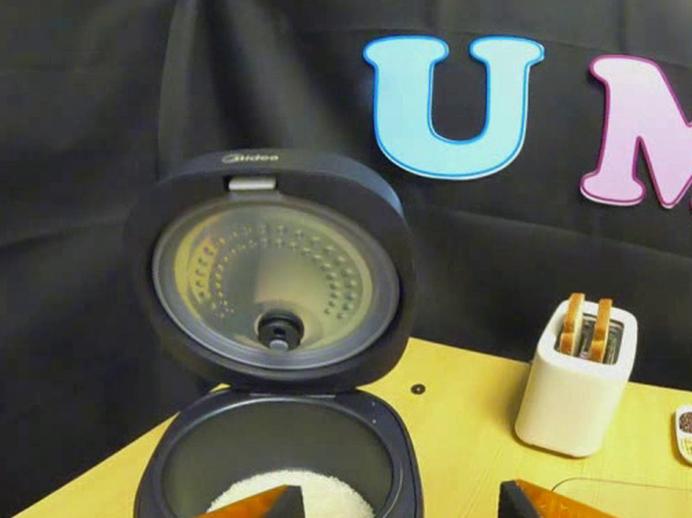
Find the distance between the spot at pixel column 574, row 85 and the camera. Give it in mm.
608
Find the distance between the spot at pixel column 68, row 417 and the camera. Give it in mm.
752
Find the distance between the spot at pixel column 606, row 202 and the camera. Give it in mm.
630
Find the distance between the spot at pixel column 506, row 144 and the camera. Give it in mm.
682
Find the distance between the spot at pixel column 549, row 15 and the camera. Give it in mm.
590
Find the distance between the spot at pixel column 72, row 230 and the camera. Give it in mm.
768
